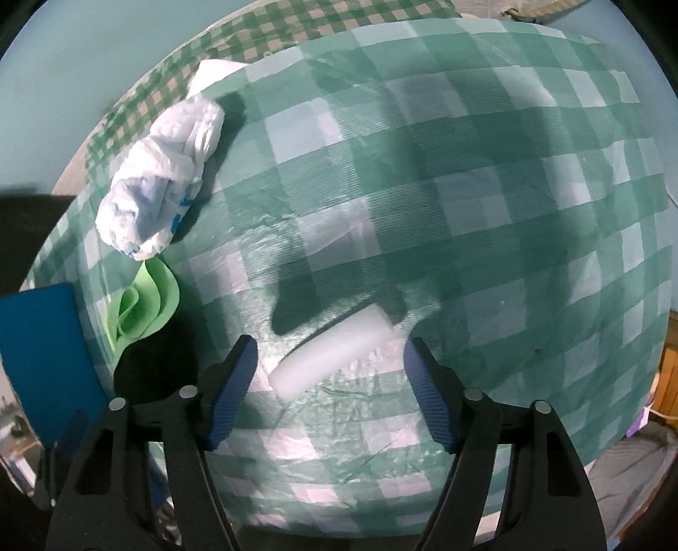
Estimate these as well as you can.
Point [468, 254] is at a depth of 11 cm.
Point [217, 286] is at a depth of 14 cm.
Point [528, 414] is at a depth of 6 cm.
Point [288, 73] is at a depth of 12 cm.
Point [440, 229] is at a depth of 12 cm.
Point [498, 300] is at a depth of 11 cm.
